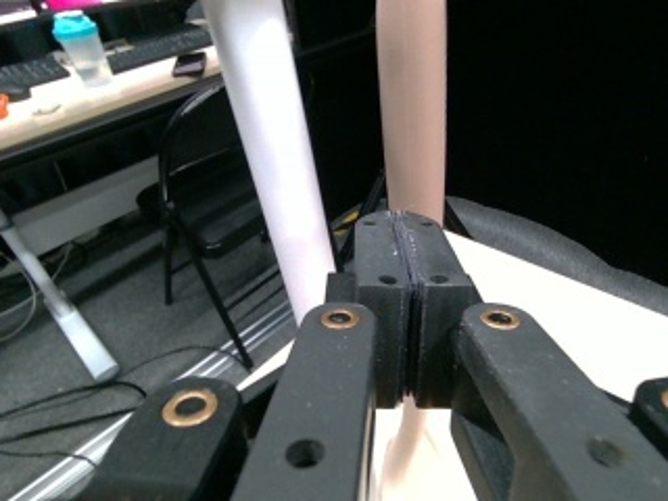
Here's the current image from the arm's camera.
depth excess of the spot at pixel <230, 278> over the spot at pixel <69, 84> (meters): 0.47
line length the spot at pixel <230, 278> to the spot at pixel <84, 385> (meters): 0.55
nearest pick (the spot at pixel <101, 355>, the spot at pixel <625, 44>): spot at pixel <625, 44>
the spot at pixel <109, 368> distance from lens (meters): 1.37
